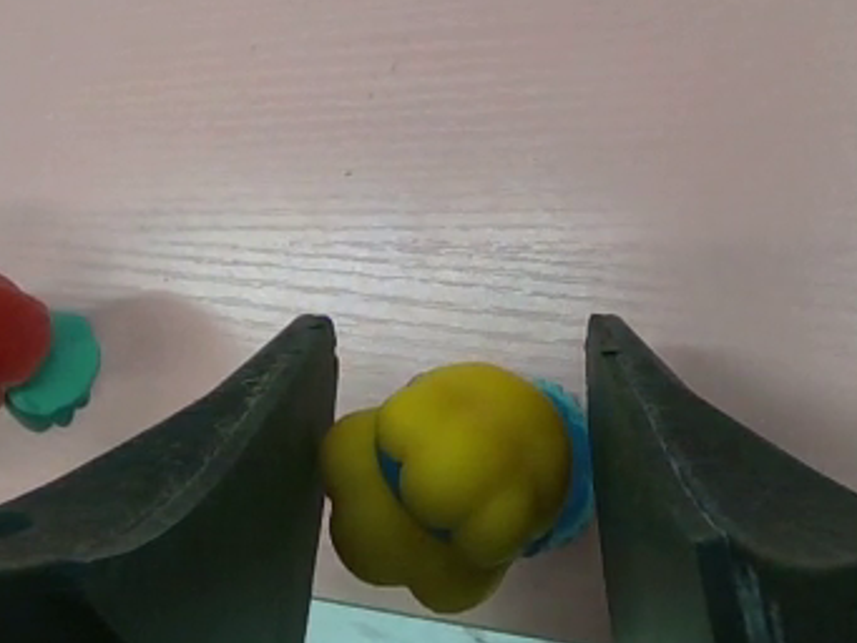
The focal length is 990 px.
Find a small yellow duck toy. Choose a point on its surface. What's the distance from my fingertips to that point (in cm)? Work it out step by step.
Where the fingertips would meet: at (459, 332), depth ≈ 14.9 cm
Small yellow duck toy: at (461, 478), depth ≈ 11.4 cm
Forward = object depth − fingertip depth = 11.4 − 14.9 = -3.5 cm
Right of the fingertips ≈ 0.2 cm
Down from the fingertips ≈ 1.2 cm
Straight-line distance = √(forward² + right² + down²) = √((-3.5)² + 0.2² + 1.2²) = 3.7 cm
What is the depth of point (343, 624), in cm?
54.4
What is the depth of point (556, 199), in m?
0.173
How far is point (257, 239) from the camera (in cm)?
19.3
